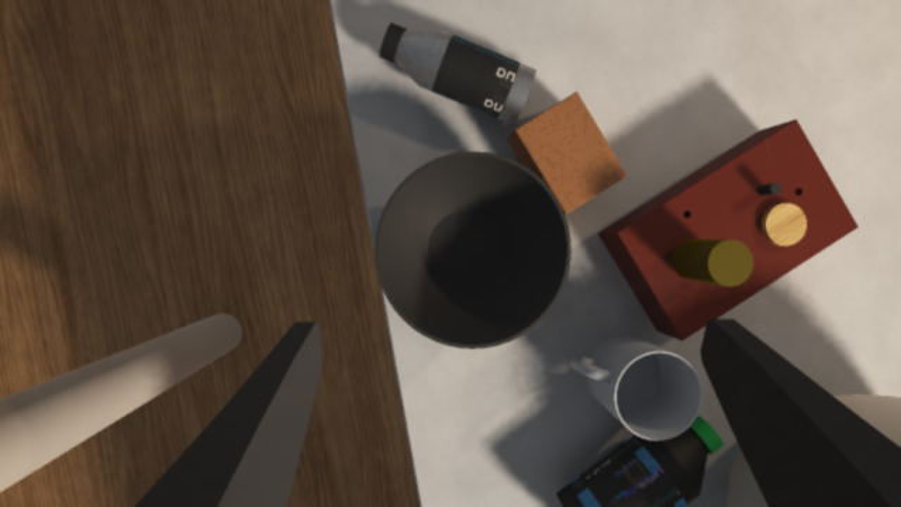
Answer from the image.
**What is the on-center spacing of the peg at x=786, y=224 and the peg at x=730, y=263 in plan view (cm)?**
8.3

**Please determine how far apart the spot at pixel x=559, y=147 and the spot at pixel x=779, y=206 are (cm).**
18.8

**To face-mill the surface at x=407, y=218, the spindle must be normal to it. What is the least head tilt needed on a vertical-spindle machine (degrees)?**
55

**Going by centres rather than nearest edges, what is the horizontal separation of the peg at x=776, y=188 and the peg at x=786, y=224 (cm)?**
3.3

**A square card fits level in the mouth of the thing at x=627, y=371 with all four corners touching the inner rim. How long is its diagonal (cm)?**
6.9

